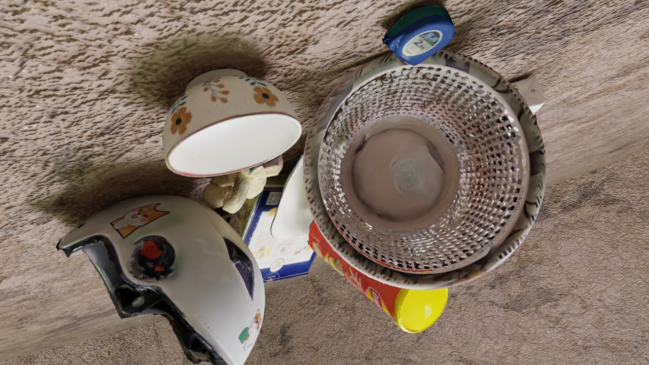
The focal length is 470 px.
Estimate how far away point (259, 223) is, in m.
0.699
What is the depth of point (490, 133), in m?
0.750
